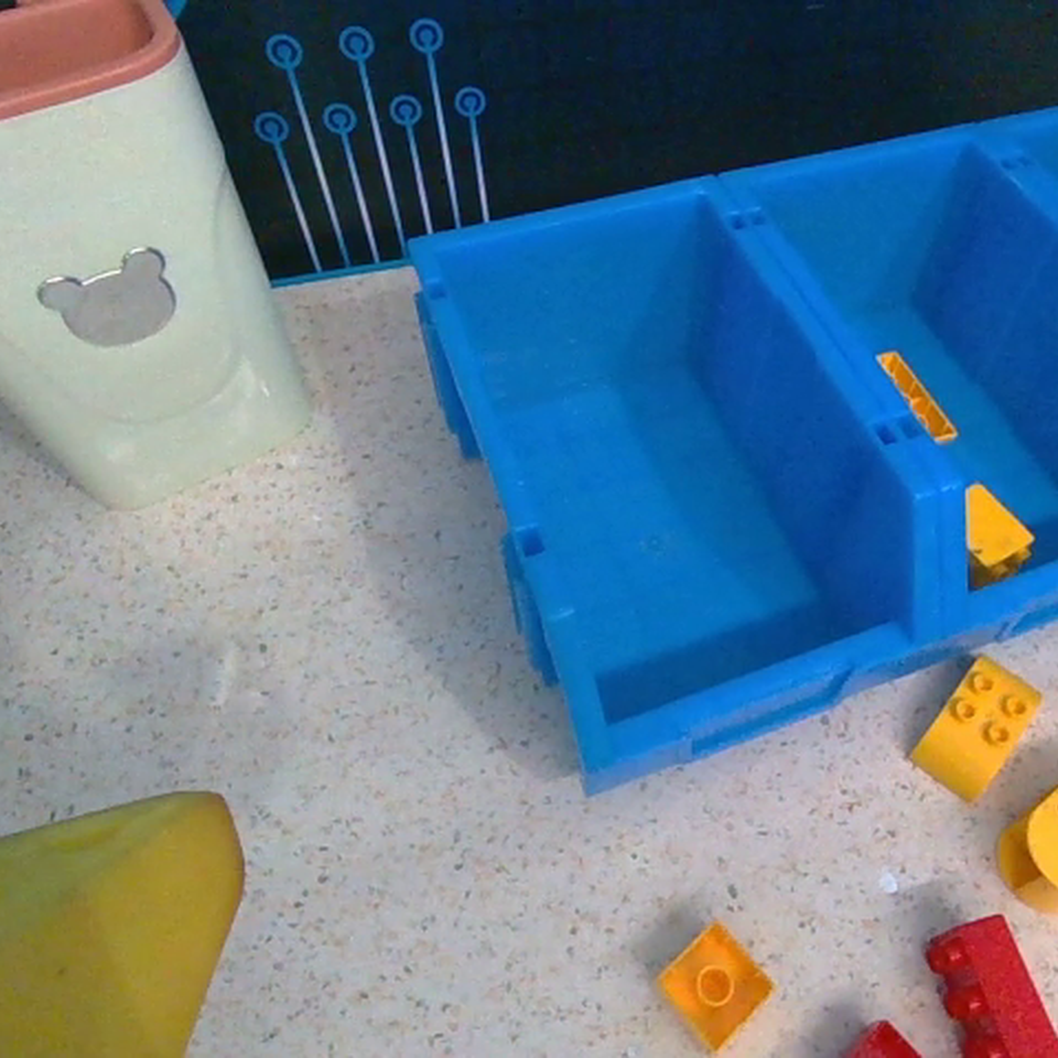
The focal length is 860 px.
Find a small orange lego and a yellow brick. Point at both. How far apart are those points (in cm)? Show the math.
Small orange lego: pixel (715, 981), depth ≈ 30.8 cm
Yellow brick: pixel (964, 750), depth ≈ 36.0 cm
Difference in the image plane ≈ 13.0 cm
Depth difference = 36.0 - 30.8 = 5.2 cm
Straight-line distance = √(difference in the image plane² + depth difference²) = √(13.0² + 5.2²) = 14.0 cm
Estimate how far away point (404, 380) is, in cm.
48.5
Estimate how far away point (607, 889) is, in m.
0.340
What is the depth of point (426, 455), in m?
0.456
